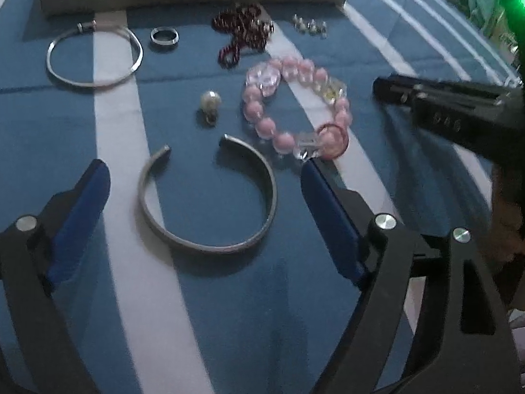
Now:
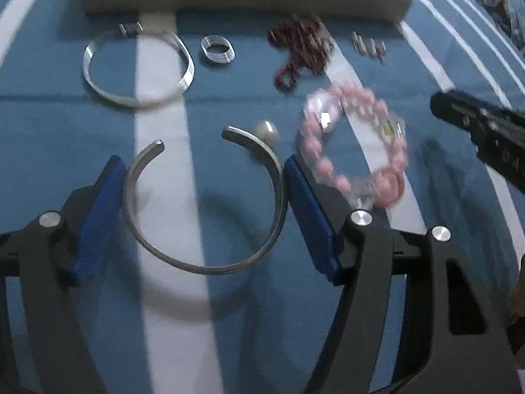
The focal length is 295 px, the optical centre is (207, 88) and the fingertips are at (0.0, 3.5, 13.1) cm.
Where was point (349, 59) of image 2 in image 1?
[290, 37]
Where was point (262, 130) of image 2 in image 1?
[205, 98]
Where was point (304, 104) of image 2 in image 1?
[246, 76]
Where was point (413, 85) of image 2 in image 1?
[355, 56]
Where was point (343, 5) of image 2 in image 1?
out of view
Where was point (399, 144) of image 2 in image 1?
[341, 104]
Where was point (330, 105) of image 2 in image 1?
[270, 75]
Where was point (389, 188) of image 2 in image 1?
[333, 141]
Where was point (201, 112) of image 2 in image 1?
[151, 89]
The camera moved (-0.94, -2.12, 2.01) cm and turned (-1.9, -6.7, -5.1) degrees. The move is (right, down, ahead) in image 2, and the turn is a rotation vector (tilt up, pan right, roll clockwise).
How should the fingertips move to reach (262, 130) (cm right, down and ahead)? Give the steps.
In image 1: (205, 98)
Lens distortion: small
Corrected for the turn = (205, 98) rotated by (1.9, 6.7, 5.1) degrees = (239, 90)
Parallax in y = 90 - 130 = -40 px
Pixels from centre = 90 - 88 = 2 px
Depth = (focal length * move down - pixels from centre * move ahead) / parallax = (295 * (-2.12) - 2 * 2.01) / (-40) = (-625.4 - 4.02) / (-40) = -629.42 / (-40) = 15.7 cm
Right of the camera = (x - centre x) * depth / focal length = (262 - 207) * 15.7 / 295 = 2.9 cm
Down from the camera = (y - centre y) * depth / focal length = (130 - 88) * 15.7 / 295 = 2.2 cm
Offset = (right, down, depth) - fingertips = (2.9, 2.2, 15.7) - (0.0, 3.5, 13.1) = (2.9, -1.3, 2.6) cm
If I closed now, would that point be between the fingertips? no
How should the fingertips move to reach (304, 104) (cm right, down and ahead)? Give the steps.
In image 1: (246, 76)
Lens distortion: small
Corrected for the turn = (246, 76) rotated by (1.9, 6.7, 5.1) degrees = (283, 71)
Parallax in y = 71 - 104 = -33 px
Pixels from centre = 71 - 88 = -17 px
Depth = (focal length * move down - pixels from centre * move ahead) / parallax = (295 * (-2.12) - (-17) * 2.01) / (-33) = (-625.4 - (-34.17)) / (-33) = -591.23 / (-33) = 17.9 cm
Right of the camera ≈ 6.1 cm
Down from the camera ≈ 1.0 cm
Offset = (right, down, depth) - fingertips = (6.1, 1.0, 17.9) - (0.0, 3.5, 13.1) = (6.1, -2.5, 4.8) cm
If I closed now, would that point be between the fingertips? no
